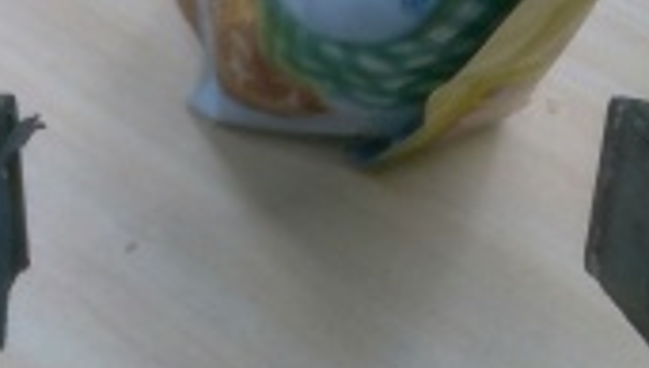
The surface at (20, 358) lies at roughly 15.4 cm from the camera.
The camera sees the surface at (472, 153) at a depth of 19.4 cm.
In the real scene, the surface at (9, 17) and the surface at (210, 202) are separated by 7.0 cm, point to point.
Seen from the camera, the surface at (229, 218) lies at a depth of 17.7 cm.
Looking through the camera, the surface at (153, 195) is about 17.6 cm away.
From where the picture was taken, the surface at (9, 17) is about 19.2 cm away.
